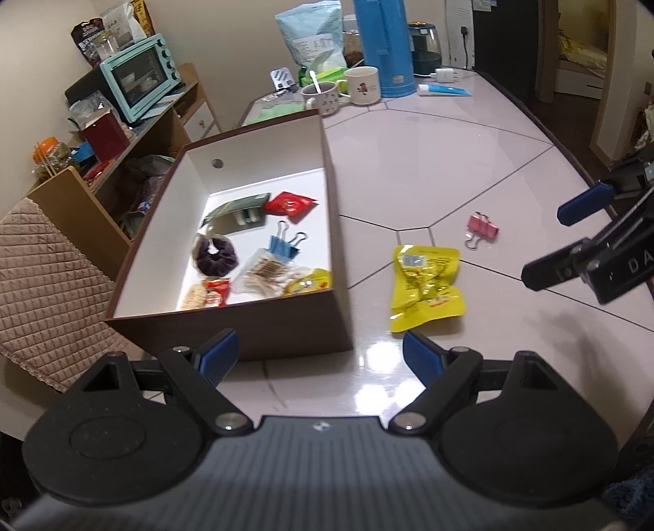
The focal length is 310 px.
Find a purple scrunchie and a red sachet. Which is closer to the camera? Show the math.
Purple scrunchie: at (216, 264), depth ≈ 39.9 cm
Red sachet: at (287, 203), depth ≈ 44.8 cm
Compare the depths: 39.9 < 44.8
Answer: purple scrunchie
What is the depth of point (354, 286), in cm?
36.1
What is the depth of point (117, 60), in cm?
74.5
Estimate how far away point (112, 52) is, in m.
0.838
